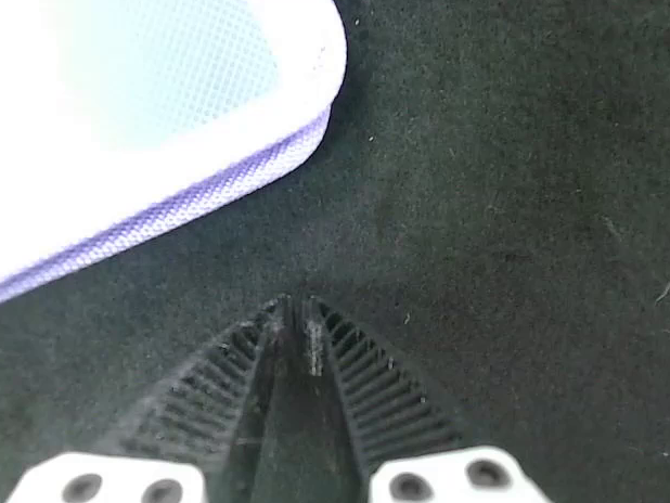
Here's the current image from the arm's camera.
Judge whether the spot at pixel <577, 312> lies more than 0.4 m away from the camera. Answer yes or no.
no

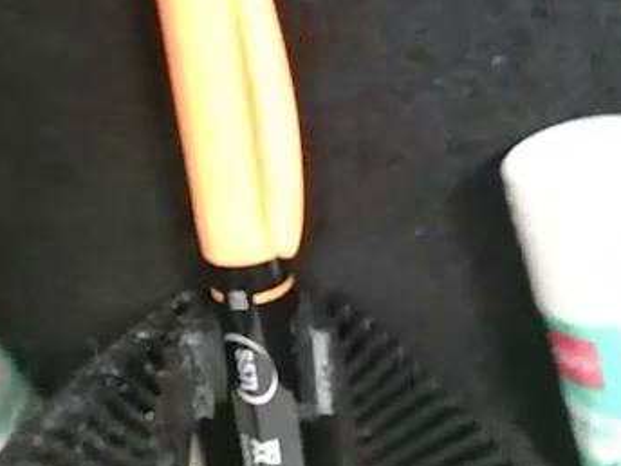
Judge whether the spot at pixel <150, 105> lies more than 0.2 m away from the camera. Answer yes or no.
no

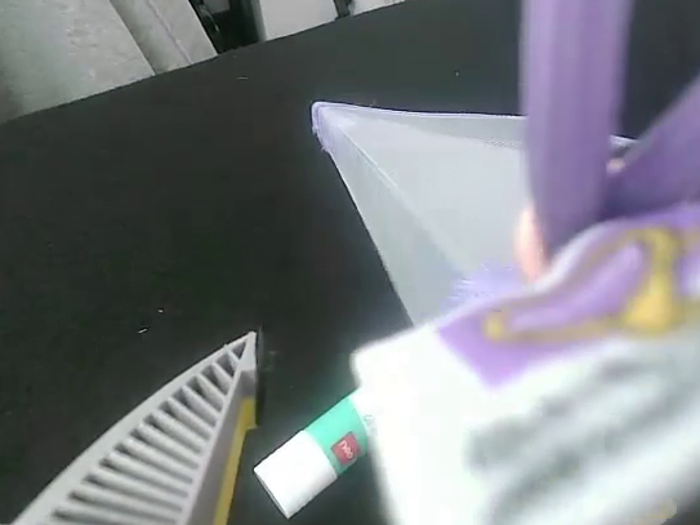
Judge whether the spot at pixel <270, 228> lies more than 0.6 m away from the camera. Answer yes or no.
no

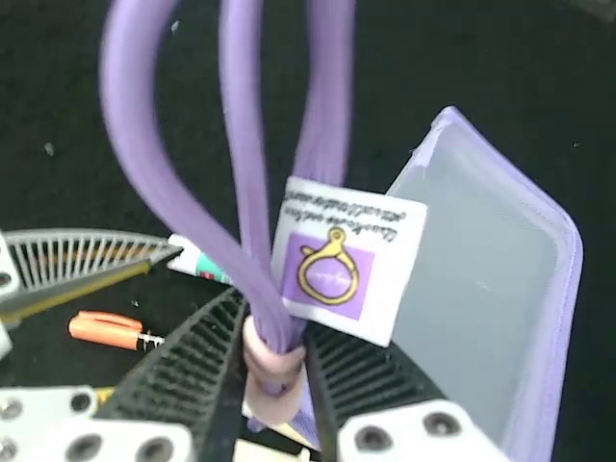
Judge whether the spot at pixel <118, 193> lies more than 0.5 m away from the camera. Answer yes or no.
no

